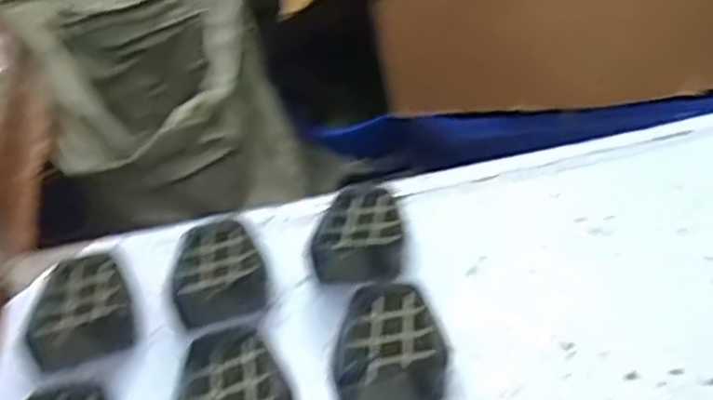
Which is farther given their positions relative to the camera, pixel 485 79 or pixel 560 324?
pixel 485 79

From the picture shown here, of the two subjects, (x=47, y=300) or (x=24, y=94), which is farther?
(x=24, y=94)

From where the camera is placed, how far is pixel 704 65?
107.2cm

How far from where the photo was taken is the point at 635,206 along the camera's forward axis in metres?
0.670

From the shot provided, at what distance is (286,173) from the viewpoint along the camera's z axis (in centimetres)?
154.6

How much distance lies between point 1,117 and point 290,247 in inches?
22.20

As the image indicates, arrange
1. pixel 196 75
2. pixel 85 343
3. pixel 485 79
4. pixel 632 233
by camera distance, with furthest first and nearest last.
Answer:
1. pixel 196 75
2. pixel 485 79
3. pixel 632 233
4. pixel 85 343

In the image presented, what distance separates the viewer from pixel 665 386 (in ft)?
1.680

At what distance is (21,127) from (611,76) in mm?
885

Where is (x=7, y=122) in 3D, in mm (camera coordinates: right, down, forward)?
(-484, -108, 1006)

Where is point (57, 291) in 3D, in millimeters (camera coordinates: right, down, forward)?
(-246, 75, 594)

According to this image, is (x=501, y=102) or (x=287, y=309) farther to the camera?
(x=501, y=102)

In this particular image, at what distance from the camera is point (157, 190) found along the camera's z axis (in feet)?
4.229

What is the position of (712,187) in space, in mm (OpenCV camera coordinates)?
(335, -12, 681)

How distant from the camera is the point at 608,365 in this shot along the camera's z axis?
0.527 m

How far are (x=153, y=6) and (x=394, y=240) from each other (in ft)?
3.023

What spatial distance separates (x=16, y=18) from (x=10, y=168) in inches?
15.46

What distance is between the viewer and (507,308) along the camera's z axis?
22.85 inches

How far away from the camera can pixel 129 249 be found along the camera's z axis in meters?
0.651

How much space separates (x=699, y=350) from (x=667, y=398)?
0.179 ft

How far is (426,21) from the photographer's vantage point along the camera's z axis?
1084mm

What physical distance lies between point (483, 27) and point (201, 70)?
615 millimetres

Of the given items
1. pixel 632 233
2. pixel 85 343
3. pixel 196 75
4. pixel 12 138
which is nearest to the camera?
pixel 85 343
